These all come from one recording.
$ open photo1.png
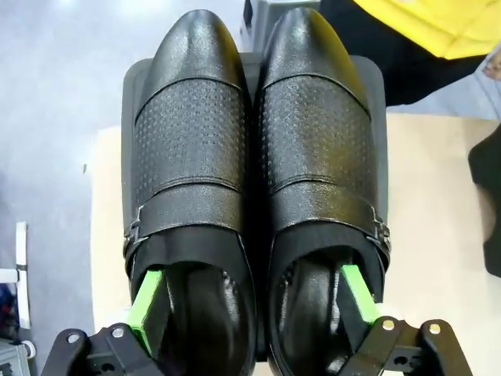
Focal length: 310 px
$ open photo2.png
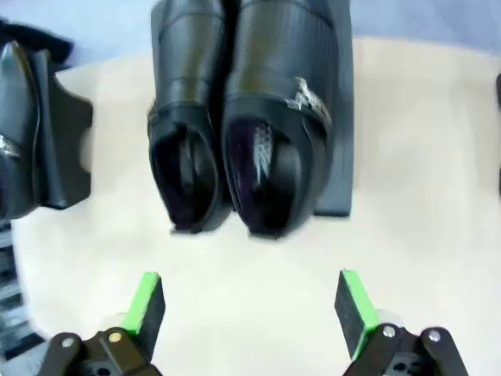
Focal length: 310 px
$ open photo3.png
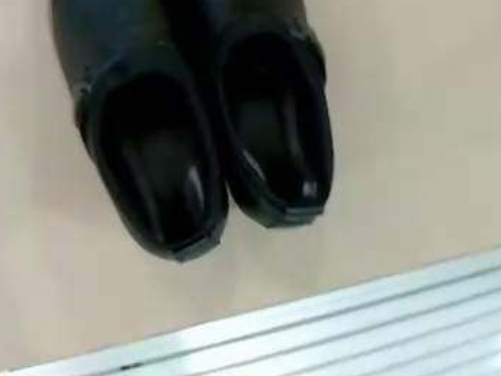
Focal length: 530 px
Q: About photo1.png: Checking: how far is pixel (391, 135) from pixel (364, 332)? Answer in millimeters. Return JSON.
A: {"value_mm": 304}
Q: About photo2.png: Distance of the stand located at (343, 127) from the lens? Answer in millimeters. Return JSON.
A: {"value_mm": 287}
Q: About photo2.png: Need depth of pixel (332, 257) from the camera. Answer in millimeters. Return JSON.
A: {"value_mm": 380}
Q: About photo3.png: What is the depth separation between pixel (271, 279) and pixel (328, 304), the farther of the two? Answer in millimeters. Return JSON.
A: {"value_mm": 162}
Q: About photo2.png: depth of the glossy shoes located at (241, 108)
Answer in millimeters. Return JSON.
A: {"value_mm": 212}
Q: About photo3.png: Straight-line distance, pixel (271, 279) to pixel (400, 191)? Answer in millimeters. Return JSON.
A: {"value_mm": 125}
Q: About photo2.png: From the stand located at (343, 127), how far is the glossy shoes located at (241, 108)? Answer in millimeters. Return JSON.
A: {"value_mm": 121}
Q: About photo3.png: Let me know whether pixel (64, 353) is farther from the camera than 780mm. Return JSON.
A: {"value": false}
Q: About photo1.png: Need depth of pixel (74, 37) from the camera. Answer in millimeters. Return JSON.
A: {"value_mm": 1482}
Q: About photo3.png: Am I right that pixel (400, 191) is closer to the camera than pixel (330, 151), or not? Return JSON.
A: {"value": false}
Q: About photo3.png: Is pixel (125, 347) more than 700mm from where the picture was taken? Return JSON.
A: {"value": false}
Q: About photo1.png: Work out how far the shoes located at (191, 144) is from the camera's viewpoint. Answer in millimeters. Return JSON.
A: {"value_mm": 152}
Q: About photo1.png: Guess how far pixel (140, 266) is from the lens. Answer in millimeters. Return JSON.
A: {"value_mm": 129}
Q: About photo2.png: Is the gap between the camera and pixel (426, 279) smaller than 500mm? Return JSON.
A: {"value": true}
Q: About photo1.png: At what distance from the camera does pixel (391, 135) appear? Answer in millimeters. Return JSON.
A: {"value_mm": 346}
